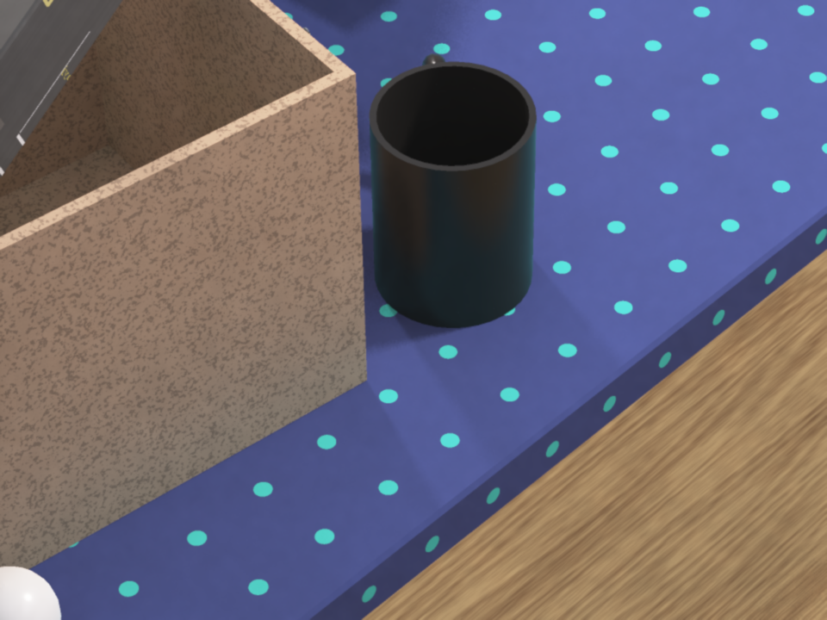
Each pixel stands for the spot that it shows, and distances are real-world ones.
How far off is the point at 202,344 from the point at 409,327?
13.5 cm

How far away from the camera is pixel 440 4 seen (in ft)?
4.281

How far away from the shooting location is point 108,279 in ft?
3.217

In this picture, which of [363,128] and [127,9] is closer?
[127,9]

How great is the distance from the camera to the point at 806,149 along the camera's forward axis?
1224 mm

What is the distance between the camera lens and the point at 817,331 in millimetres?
2187

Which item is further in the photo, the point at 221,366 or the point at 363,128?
the point at 363,128

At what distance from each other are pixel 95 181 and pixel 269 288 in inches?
7.67

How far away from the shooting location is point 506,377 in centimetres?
112.3

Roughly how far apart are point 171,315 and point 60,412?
0.057 m

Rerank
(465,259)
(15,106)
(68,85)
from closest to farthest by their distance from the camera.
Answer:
(15,106) → (465,259) → (68,85)

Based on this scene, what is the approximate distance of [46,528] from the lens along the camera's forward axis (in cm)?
104.3

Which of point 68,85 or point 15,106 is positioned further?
point 68,85

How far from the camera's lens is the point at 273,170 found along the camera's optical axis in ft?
3.295

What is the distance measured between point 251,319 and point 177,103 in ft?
0.446

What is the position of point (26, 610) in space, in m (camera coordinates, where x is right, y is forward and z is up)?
(-0.146, 0.991, -0.113)

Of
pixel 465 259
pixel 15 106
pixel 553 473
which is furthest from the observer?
pixel 553 473

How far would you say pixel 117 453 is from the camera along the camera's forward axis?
1044mm

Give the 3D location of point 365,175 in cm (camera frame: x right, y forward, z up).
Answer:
(-2.2, 121.6, 6.2)

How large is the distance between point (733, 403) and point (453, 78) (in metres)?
1.042

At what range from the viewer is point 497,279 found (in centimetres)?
113.1

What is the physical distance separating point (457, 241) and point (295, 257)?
9.2 cm

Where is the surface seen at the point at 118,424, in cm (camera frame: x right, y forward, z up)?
(-11.6, 103.4, -4.5)
